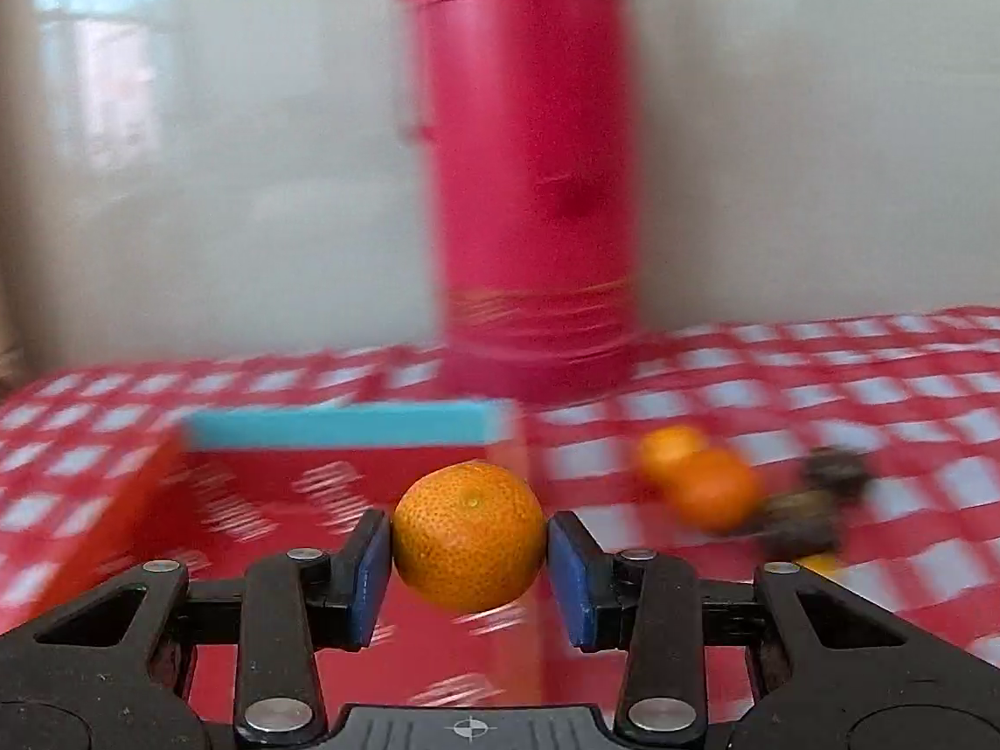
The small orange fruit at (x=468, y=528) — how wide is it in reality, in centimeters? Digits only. 3.2
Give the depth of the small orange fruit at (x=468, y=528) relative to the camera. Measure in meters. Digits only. 0.123
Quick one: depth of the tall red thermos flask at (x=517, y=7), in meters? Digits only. 0.322
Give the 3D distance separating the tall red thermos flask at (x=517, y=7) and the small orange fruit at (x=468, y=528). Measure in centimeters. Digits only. 30.6
